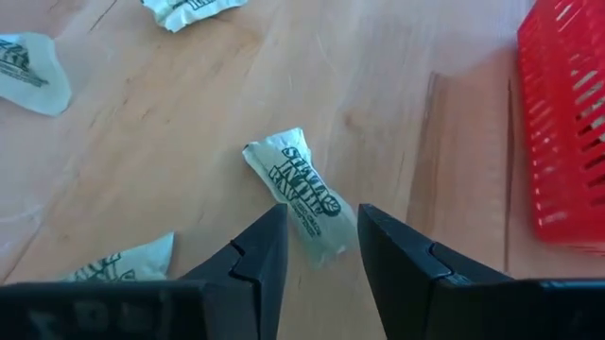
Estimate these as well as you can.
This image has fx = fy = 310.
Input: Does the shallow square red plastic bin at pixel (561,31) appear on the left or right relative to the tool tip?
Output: right
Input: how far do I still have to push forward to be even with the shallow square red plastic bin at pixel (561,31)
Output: 51mm
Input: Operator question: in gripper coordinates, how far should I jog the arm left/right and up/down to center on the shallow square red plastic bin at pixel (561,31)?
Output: right 104mm, up 65mm
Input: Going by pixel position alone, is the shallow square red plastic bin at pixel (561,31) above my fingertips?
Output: yes
